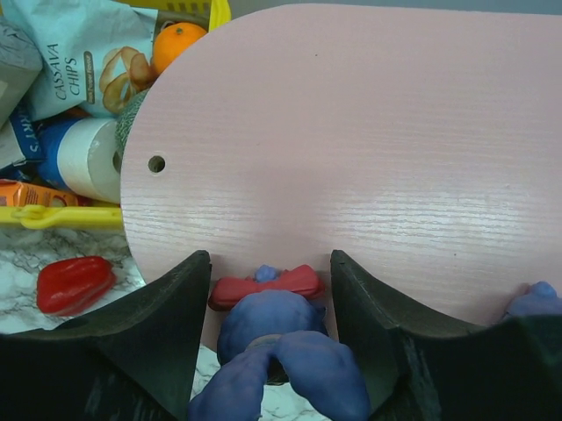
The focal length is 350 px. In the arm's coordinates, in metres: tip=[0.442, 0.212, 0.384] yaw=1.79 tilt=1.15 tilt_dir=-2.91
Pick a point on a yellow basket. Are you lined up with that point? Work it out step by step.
Yellow basket: pixel (32, 217)
Spot straight below the gripper: (269, 259)
Offset right in the picture ~ -0.206 m
Offset up in the picture ~ 0.055 m
Picture right, in the arm's axes = (cos(yaw), sin(yaw)) = (cos(1.79), sin(1.79)) = (-0.217, 0.976)
Picture up, in the arm's axes = (-sin(yaw), cos(yaw)) = (-0.976, -0.217)
Move = offset right * picture right + offset up * picture up = -0.206 * (-0.217, 0.976) + 0.055 * (-0.976, -0.217) = (-0.009, -0.213) m
Target = tip + move = (0.442, 0.212) + (-0.009, -0.213) = (0.433, -0.001) m
Distance to move = sqrt((-0.009)**2 + (-0.213)**2) = 0.213 m
Lined up (within 0.02 m)? 0.213 >= 0.02, so no
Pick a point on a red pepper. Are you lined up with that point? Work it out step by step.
Red pepper: pixel (71, 284)
Spot straight below the gripper: (269, 259)
Offset right in the picture ~ -0.284 m
Offset up in the picture ~ 0.015 m, ignoring height (the point only appears below the landing spot because of the viewpoint)
Picture right, in the arm's axes = (cos(yaw), sin(yaw)) = (cos(1.79), sin(1.79)) = (-0.217, 0.976)
Picture up, in the arm's axes = (-sin(yaw), cos(yaw)) = (-0.976, -0.217)
Move = offset right * picture right + offset up * picture up = -0.284 * (-0.217, 0.976) + 0.015 * (-0.976, -0.217) = (0.047, -0.280) m
Target = tip + move = (0.442, 0.212) + (0.047, -0.280) = (0.489, -0.068) m
Distance to move = sqrt(0.047**2 + (-0.280)**2) = 0.284 m
Lined up (within 0.02 m)? 0.284 >= 0.02, so no
